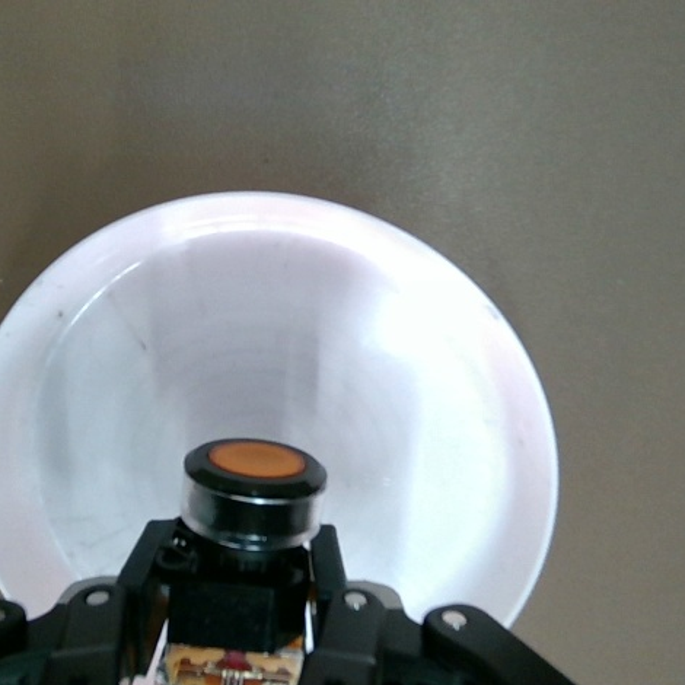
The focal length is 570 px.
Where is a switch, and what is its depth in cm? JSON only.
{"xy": [249, 488], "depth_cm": 12.3}
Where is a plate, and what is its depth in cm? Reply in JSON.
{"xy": [424, 394], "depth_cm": 17.9}
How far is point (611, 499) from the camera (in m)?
0.188
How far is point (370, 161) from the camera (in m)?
0.168
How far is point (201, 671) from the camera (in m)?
0.124
